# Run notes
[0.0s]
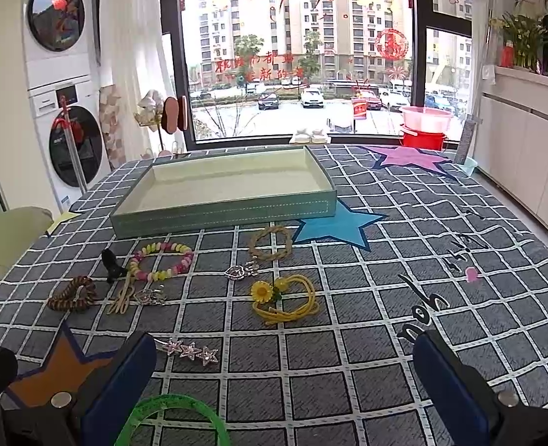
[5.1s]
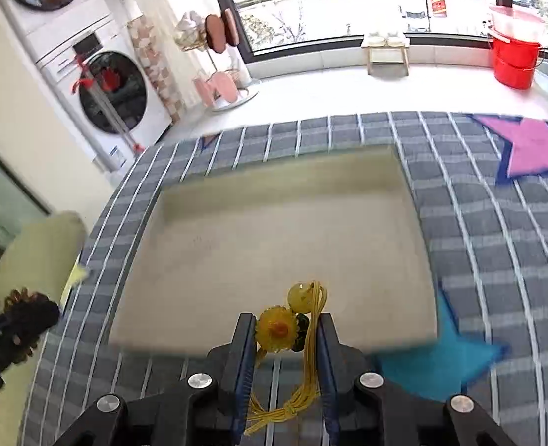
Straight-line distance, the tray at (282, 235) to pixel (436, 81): 164.6 centimetres.
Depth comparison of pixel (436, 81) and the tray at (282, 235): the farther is pixel (436, 81).
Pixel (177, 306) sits 28.6 centimetres from the camera.
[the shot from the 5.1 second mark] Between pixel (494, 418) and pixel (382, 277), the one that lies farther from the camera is pixel (382, 277).
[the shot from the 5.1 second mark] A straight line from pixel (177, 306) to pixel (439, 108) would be 145.7 centimetres long.
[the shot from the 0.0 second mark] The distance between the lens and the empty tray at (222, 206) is 36.0 centimetres.
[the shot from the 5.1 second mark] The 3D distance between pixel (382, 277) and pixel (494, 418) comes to 15.3 centimetres.
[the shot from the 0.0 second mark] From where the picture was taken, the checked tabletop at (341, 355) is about 20.2 centimetres away.
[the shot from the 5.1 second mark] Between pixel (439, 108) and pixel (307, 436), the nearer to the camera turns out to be pixel (307, 436).
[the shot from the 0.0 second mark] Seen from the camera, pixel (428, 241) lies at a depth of 31.8 centimetres.
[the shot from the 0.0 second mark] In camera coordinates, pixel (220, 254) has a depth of 32.2 centimetres.
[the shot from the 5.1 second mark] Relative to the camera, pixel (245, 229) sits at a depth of 32.4 centimetres.
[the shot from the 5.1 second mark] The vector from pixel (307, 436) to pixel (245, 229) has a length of 21.2 centimetres.
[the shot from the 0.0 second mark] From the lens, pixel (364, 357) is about 19.7 centimetres away.
